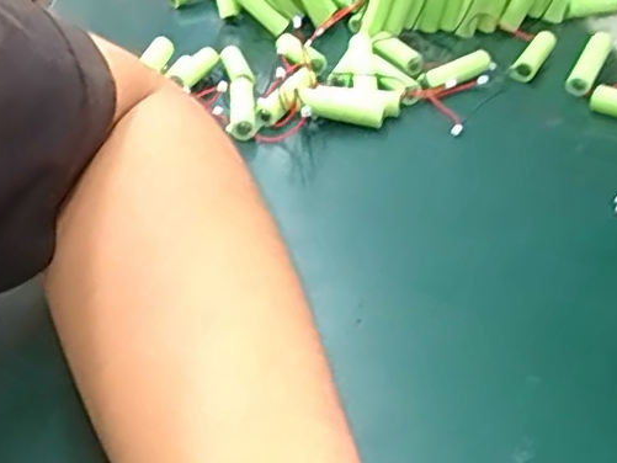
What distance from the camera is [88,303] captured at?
242mm

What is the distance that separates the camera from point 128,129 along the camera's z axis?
0.905ft

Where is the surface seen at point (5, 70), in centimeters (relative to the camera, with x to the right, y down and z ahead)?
(-9.2, -4.9, 23.0)

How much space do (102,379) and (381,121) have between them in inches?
9.59

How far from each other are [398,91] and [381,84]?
0.011 meters

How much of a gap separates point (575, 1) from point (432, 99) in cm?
20.0

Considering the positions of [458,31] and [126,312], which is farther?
[458,31]

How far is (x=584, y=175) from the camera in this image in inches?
14.98

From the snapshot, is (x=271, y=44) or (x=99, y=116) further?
(x=271, y=44)

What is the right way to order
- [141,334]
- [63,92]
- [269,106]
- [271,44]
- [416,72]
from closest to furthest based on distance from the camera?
[141,334]
[63,92]
[269,106]
[416,72]
[271,44]

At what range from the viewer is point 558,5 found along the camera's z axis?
0.554 m

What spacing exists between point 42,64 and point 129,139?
0.041 m

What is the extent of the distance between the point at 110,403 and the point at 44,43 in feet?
0.390

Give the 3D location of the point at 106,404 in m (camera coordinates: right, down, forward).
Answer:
(-0.060, 0.052, 0.225)

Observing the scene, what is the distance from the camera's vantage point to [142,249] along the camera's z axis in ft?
0.794

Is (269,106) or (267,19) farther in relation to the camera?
(267,19)

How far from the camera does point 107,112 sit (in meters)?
0.272

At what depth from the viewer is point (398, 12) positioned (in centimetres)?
54.2

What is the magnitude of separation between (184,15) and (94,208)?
0.387 m

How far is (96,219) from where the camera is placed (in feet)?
0.835

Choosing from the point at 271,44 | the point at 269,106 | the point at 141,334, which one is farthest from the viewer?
the point at 271,44

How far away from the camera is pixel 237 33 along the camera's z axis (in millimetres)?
552

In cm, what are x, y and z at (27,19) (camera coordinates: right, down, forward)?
(-9.4, -7.1, 25.2)
